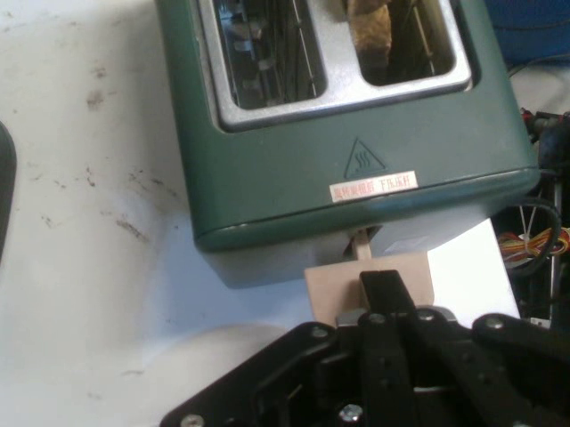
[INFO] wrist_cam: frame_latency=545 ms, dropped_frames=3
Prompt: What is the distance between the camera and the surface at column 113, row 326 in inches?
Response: 13.0

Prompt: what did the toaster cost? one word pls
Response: Unknown

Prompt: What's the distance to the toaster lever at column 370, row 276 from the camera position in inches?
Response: 6.9

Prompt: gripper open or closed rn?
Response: The gripper looks closed.

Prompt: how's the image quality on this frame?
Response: It's a bit soft and grainy, but the main objects are easy to make out.

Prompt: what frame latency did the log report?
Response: 545 ms

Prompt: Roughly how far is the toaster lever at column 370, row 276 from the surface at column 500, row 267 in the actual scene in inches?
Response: 7.9

